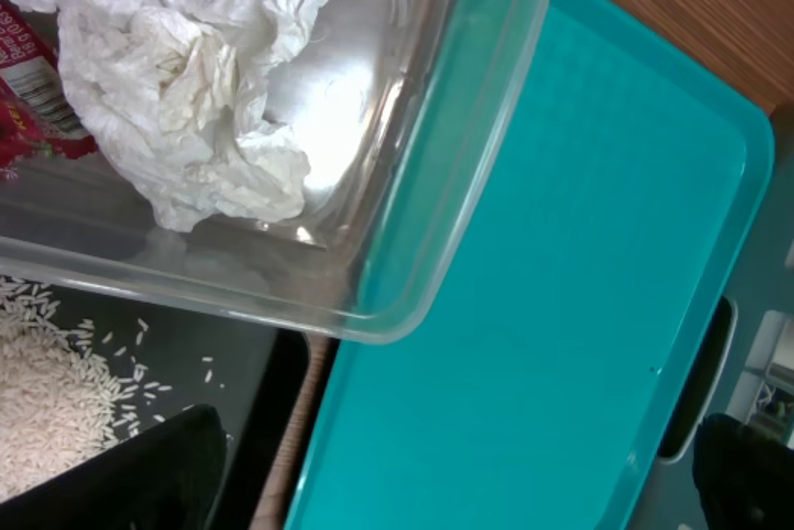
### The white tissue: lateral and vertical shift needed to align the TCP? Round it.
Left by 10 cm / up by 6 cm.

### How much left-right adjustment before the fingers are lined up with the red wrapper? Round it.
Left by 16 cm.

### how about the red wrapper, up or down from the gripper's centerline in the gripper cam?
Up.

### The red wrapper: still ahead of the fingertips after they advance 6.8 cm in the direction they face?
Yes.

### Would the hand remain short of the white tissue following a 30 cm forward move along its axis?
No.

